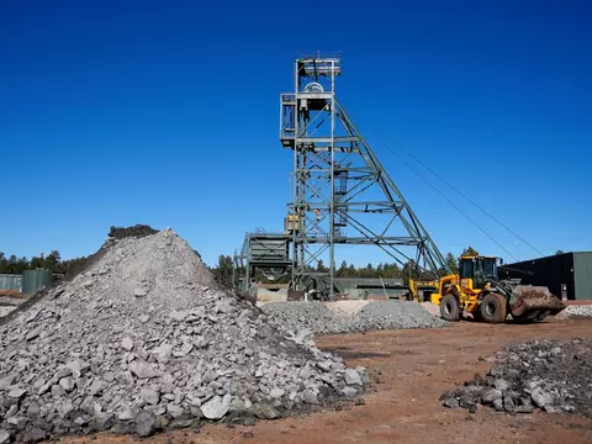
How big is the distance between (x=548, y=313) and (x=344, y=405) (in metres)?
17.2

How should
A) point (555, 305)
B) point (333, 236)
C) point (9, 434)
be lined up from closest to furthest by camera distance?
point (9, 434) → point (555, 305) → point (333, 236)

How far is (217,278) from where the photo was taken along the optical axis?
11.9 meters

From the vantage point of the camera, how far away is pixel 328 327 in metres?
20.5

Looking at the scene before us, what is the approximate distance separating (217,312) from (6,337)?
140 inches

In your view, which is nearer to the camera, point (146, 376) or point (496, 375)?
point (146, 376)

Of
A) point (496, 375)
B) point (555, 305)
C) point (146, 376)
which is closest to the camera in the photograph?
point (146, 376)

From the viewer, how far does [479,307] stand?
23864mm

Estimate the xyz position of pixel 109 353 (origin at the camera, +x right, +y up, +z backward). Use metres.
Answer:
(-2.94, -2.07, -8.31)

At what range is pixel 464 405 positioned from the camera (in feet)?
27.4

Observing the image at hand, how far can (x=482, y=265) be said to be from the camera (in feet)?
79.6

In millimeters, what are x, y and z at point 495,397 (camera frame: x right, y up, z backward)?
(3116, -2750, -8220)

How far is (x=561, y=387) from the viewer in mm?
8509

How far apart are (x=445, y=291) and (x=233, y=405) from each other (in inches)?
810

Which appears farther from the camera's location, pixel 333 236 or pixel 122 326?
pixel 333 236

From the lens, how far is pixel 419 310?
23899mm

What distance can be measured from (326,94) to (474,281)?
15229 mm

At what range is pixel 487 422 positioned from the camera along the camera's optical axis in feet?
24.6

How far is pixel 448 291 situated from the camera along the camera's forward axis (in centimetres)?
2593

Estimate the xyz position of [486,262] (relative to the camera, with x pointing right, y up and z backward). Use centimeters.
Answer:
(880, -185, -2427)

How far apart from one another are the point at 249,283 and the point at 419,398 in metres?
23.0

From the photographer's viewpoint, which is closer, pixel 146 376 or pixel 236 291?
pixel 146 376

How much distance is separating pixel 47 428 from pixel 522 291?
19.6 m
